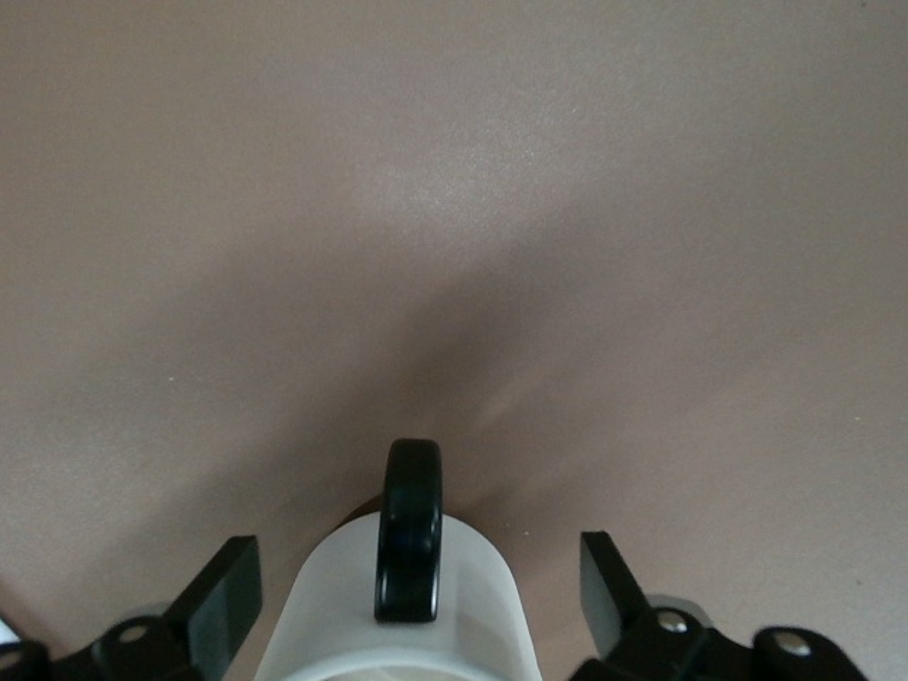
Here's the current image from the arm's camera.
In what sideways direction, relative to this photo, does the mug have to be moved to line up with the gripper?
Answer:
right
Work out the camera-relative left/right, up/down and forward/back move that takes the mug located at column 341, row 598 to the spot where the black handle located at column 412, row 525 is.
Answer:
22 mm to the right, then 26 mm up, then 13 mm back
